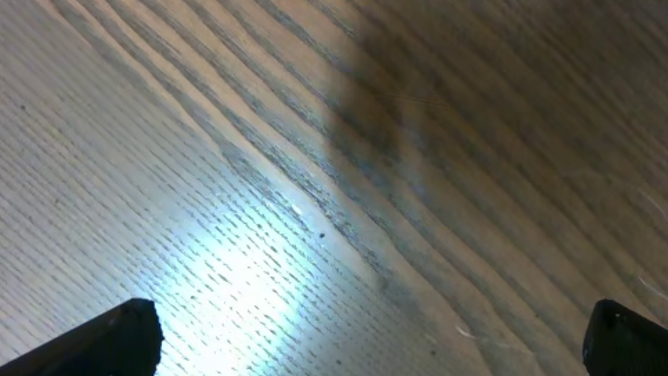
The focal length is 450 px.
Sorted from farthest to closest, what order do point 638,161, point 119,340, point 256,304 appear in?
point 256,304 → point 638,161 → point 119,340

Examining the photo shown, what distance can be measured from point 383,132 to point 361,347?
87 millimetres

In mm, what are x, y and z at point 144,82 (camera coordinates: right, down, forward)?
(-73, -41, 176)

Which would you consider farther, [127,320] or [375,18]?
[375,18]

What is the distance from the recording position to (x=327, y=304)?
0.182 metres

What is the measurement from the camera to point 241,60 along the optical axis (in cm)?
17.0

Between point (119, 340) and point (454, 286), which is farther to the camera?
point (454, 286)

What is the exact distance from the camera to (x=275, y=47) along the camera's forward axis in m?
0.168

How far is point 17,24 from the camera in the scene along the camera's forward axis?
179 mm

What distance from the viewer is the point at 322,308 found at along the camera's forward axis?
18.3 cm

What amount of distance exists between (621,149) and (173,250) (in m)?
0.177

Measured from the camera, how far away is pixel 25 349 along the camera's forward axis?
0.203 metres

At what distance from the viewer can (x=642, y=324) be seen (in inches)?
2.90

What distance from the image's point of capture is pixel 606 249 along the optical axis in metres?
0.164

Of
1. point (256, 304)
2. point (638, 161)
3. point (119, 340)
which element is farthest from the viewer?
point (256, 304)

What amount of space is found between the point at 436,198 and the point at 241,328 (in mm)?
95

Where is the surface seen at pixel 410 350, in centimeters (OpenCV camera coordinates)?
(3.1, 6.5, 18.1)

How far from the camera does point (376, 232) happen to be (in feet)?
0.573

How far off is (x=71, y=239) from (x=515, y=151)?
0.592 ft

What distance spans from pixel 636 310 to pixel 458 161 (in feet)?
0.296

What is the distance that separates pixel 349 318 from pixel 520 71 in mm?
116

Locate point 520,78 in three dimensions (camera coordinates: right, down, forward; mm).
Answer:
(68, -40, 158)
